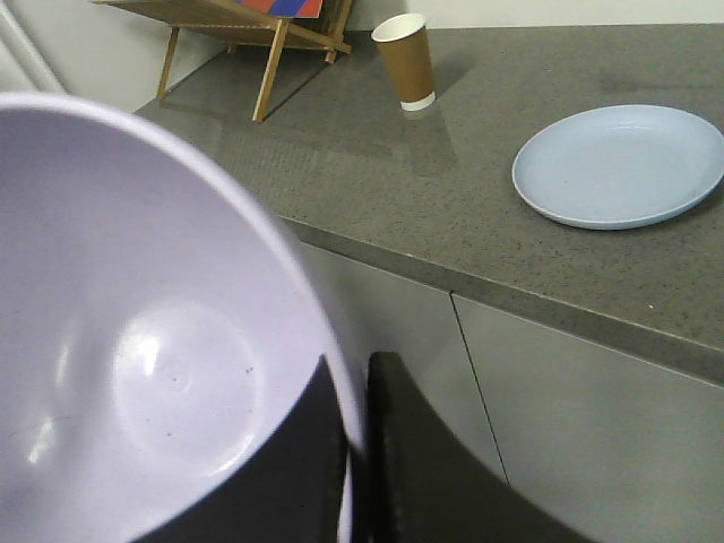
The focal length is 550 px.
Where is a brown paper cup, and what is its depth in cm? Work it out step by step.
Position in the image: (404, 62)
Edge pixels: (388, 71), (429, 53)
Apparent size = sqrt((429 - 388)^2 + (71 - 53)^2) = 45 px
Physical size: about 6.9 cm
Depth = focal length * physical size / apparent size = 550 * 6.9 / 45 = 84.3 cm
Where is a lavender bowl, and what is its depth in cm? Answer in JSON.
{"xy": [135, 338], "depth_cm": 16.2}
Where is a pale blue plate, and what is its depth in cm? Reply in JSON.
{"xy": [619, 166], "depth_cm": 66.1}
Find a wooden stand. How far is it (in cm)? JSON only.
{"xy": [256, 29], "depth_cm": 111.7}
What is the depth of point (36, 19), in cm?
115.1
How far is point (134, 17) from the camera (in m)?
1.309
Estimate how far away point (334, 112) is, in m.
1.031
